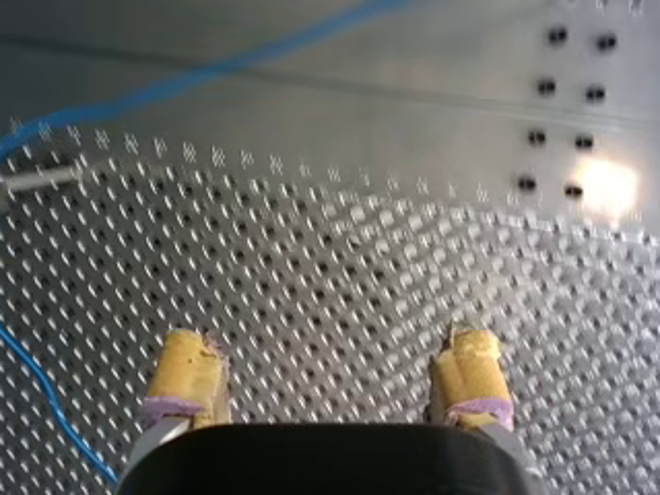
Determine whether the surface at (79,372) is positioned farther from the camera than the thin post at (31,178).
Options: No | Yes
Yes
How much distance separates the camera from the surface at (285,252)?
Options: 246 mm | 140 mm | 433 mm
433 mm
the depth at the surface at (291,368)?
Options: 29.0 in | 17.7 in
17.7 in
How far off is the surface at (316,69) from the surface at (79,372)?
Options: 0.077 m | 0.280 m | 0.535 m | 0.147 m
0.280 m
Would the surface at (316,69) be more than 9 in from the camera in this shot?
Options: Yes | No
Yes
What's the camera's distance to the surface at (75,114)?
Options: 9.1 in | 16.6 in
16.6 in
